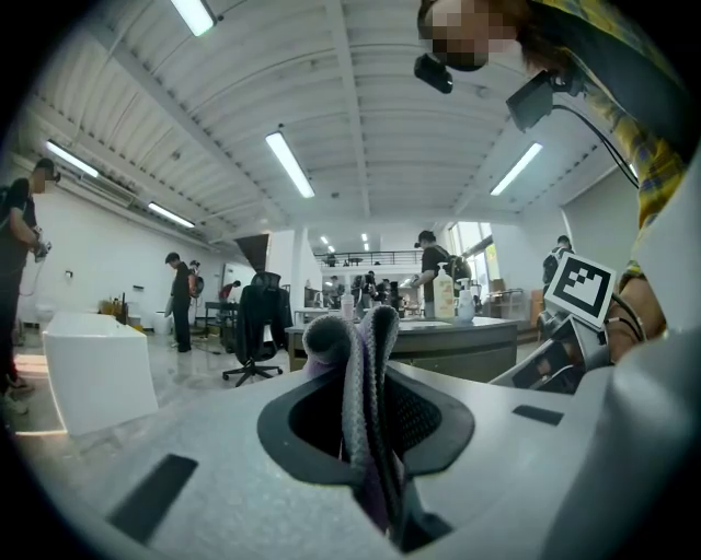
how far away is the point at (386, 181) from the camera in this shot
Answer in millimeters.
Estimated at 2589 millimeters.
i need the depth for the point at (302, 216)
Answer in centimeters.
The depth is 360 centimeters.
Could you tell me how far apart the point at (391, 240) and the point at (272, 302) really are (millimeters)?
roughly 4031 millimeters
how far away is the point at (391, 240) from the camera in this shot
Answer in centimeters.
Depth: 479 centimeters.
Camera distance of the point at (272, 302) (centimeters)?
Approximately 150 centimeters.
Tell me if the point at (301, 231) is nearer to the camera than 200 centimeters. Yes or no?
No.
